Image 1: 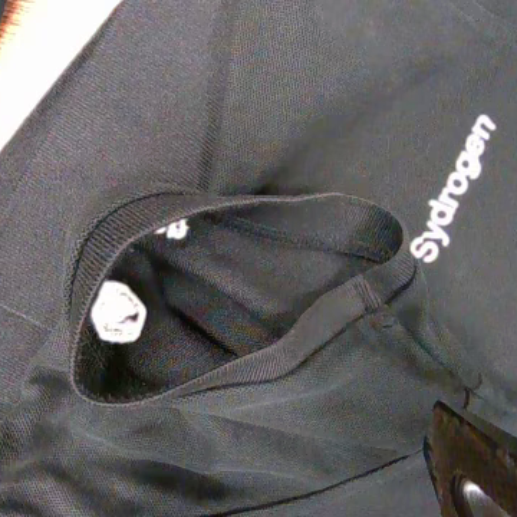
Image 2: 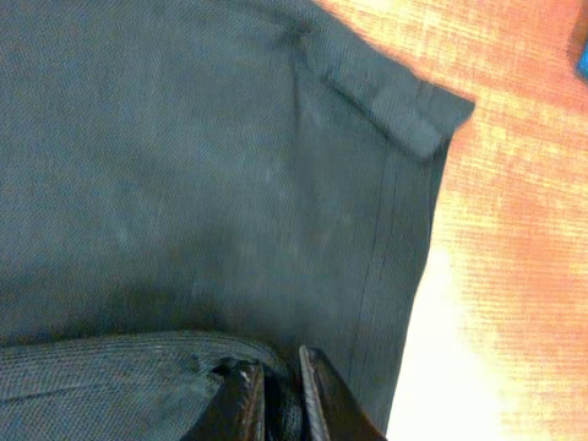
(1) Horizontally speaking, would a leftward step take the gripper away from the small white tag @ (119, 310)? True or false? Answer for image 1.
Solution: false
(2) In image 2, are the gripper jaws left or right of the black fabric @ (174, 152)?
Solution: right
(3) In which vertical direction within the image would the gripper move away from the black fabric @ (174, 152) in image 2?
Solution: down
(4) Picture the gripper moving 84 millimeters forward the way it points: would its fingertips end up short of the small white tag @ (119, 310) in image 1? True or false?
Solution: false
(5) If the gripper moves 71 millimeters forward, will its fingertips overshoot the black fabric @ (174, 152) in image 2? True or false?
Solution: true
